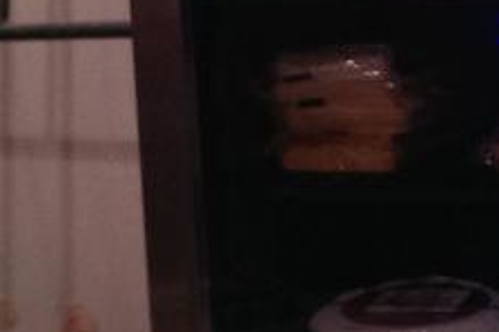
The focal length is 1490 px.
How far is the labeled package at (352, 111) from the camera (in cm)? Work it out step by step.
Edges: (271, 110), (416, 110)
Actual size: about 9.9 cm
Size in pixels = 416 - 271 = 145 px
Depth = focal length * actual size / size in pixels = 1490 * 9.9 / 145 = 101.7 cm
